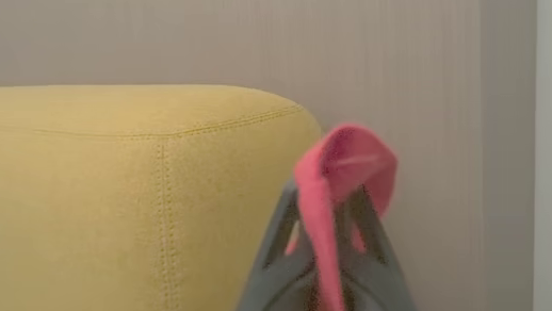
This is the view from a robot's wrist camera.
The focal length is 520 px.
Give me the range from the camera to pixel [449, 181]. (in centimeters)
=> 60.9
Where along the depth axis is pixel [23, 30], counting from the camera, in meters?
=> 1.189
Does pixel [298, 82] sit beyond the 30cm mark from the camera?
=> Yep
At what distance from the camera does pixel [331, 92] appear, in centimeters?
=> 69.0
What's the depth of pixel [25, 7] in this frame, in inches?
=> 45.8
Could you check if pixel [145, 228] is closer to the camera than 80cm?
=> Yep
